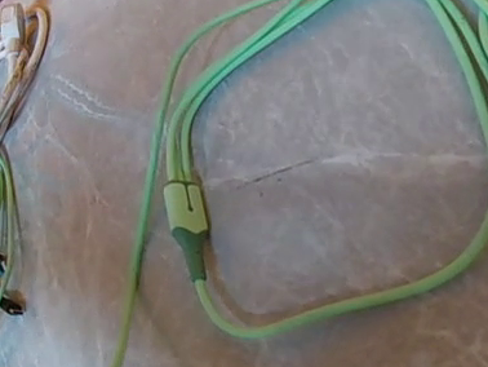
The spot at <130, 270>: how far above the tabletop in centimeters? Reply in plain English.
It's 0.0cm up.

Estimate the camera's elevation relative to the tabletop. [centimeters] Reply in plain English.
The camera is at 14.6cm.

